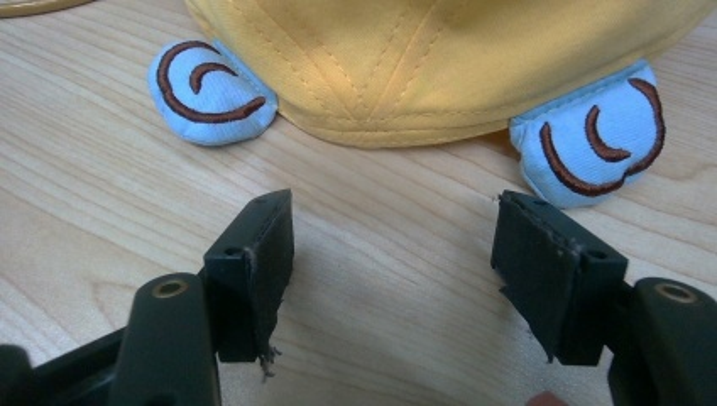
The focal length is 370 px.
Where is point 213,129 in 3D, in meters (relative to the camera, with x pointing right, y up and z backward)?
(-0.047, 0.025, -0.120)

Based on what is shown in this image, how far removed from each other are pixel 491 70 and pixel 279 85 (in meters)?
0.06

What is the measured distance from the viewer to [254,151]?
0.13m

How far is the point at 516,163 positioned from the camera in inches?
5.00

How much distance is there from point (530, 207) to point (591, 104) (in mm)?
49

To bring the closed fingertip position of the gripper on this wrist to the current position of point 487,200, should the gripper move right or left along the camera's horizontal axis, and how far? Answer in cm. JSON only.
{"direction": "right", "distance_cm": 3.4}

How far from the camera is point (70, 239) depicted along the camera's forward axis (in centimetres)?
11.2

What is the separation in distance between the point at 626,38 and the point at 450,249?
73mm

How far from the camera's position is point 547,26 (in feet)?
0.31

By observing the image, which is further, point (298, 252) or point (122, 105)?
point (122, 105)

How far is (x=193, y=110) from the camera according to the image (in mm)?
119

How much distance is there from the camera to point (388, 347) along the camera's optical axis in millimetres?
98

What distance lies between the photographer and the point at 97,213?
117 millimetres

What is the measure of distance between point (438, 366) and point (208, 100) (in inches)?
4.20

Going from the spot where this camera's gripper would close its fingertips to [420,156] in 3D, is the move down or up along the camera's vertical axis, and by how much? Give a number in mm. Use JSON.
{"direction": "up", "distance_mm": 25}

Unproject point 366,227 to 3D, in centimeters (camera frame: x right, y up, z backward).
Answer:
(0.3, -0.7, -11.5)

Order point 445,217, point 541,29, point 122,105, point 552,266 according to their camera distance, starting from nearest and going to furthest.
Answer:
point 552,266
point 541,29
point 445,217
point 122,105

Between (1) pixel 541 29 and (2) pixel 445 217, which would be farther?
(2) pixel 445 217

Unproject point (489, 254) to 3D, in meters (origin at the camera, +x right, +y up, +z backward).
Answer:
(0.040, -0.015, -0.111)

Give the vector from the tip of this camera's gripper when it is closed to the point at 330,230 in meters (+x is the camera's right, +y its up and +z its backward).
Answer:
(-0.017, 0.000, -0.002)

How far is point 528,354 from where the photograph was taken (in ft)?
0.32

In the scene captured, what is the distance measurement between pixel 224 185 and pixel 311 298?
0.161 ft

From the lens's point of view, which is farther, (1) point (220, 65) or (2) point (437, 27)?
(1) point (220, 65)

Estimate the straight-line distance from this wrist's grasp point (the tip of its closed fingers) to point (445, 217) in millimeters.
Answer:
20

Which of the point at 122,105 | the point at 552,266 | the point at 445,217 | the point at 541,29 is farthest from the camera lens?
the point at 122,105

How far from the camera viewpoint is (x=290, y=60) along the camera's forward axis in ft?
0.36
